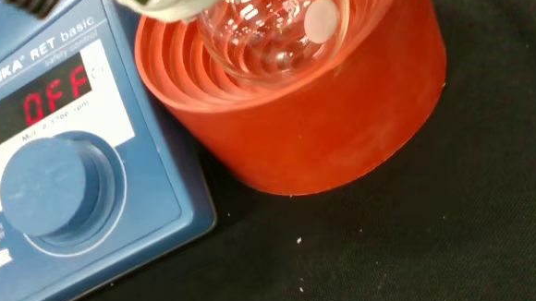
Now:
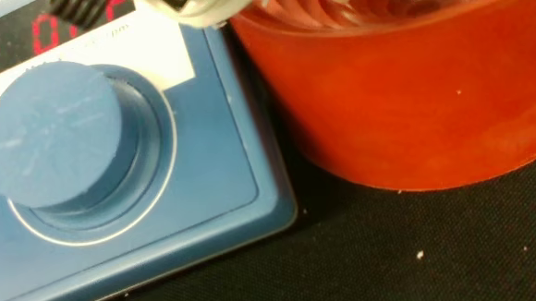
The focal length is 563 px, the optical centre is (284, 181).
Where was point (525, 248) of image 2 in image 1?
[361, 230]
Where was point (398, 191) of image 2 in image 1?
[290, 196]
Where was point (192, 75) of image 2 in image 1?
[133, 135]
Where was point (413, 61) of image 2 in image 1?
[262, 123]
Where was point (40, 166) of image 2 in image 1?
[37, 209]
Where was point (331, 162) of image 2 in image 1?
[242, 178]
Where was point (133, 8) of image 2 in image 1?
[90, 89]
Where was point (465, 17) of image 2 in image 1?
[283, 97]
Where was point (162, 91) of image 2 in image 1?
[113, 147]
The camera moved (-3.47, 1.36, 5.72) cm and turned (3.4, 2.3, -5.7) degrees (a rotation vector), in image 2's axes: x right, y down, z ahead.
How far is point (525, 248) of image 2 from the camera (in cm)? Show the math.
Match in image 1: (361, 230)
Lens distortion: small
With the camera's turn undone = (361, 230) rotated by (-3.4, -2.3, 5.7) degrees = (332, 270)
Parallax in x = 332 - 525 = -193 px
Pixels from centre = 332 - 284 = 48 px
Depth = (focal length × move right - pixels from centre × move ahead) / parallax = (563 × (-3.47) - 48 × 5.72) / (-193) = (-1953.61 - 274.56) / (-193) = -2228.17 / (-193) = 11.5 cm
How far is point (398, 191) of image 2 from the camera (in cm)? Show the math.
Match in image 1: (290, 196)
Lens distortion: small
With the camera's turn undone = (290, 196) rotated by (-3.4, -2.3, 5.7) degrees = (264, 229)
Parallax in x = 264 - 398 = -134 px
Pixels from centre = 264 - 284 = -20 px
Depth = (focal length × move right - pixels from centre × move ahead) / parallax = (563 × (-3.47) - (-20) × 5.72) / (-134) = (-1953.61 - (-114.4)) / (-134) = -1839.21 / (-134) = 13.7 cm
